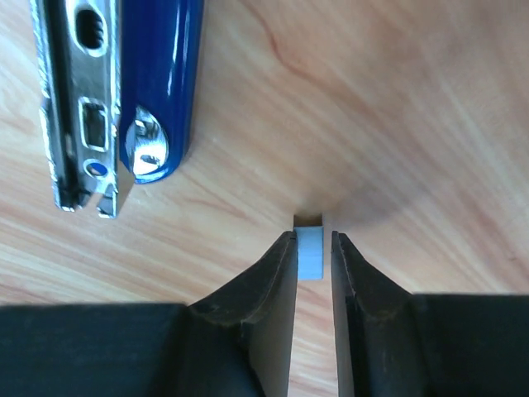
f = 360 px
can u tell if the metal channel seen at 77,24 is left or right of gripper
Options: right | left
left
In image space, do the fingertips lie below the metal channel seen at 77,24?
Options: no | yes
yes
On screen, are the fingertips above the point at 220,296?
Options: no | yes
yes
